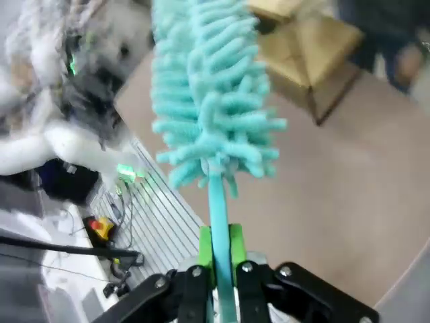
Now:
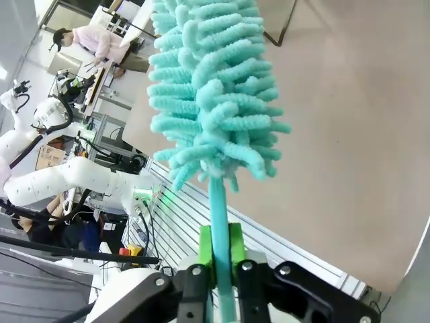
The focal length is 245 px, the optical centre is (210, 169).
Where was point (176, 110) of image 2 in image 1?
moved
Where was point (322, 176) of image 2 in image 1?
[312, 261]
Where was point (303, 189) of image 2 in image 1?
[294, 263]
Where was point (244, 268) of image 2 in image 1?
on the gripper
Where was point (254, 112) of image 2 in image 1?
on the gripper
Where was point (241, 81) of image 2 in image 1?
moved
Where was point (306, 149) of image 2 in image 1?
[307, 232]
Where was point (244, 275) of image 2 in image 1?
on the gripper
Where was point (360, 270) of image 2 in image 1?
out of view
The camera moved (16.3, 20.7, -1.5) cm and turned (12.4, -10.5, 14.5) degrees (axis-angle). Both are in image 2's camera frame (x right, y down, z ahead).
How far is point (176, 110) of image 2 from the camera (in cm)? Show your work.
Same point in image 1: it moved, so can't triangulate
Depth ≈ 11.7 cm
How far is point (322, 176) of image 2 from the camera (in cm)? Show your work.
Same point in image 1: (312, 261)
Lens distortion: too large to triangulate
Depth ≈ 39.2 cm
